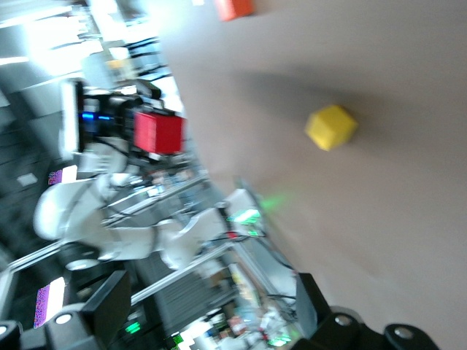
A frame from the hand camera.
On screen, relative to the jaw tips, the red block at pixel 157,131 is higher.
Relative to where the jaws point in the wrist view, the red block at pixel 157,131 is 9.5cm up.
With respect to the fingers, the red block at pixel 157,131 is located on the left.
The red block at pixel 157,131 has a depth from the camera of 40.1cm.
